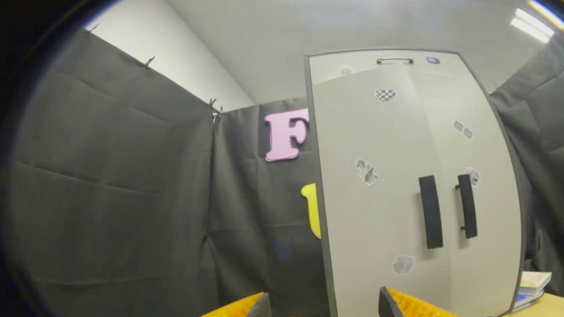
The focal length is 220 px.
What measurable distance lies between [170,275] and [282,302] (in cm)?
57.2

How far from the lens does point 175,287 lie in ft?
2.13

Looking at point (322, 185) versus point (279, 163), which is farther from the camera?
point (279, 163)

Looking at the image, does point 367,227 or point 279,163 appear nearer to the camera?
point 367,227

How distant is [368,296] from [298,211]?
0.69 metres

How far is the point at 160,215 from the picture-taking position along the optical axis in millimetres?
777

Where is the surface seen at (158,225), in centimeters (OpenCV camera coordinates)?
(-53.3, 28.4, 74.4)

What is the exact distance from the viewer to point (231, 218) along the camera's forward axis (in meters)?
1.05

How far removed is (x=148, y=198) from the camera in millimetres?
750

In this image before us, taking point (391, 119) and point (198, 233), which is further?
point (198, 233)

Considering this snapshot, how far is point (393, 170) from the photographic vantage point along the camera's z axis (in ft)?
1.19

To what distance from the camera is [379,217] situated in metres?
0.36

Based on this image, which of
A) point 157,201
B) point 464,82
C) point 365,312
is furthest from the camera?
point 157,201

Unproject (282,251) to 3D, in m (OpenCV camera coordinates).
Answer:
(-0.010, 0.507, 0.938)

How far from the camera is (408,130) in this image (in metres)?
0.35

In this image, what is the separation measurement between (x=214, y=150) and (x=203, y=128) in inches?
6.96

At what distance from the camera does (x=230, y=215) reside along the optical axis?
105.6 centimetres

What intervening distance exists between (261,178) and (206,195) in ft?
1.06

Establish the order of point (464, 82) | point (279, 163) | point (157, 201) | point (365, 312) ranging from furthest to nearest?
point (279, 163)
point (157, 201)
point (464, 82)
point (365, 312)

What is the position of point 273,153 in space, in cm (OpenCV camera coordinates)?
(-5.1, -3.3, 119.2)

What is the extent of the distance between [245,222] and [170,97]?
0.88m

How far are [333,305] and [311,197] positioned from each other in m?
0.66

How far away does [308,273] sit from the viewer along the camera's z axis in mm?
868
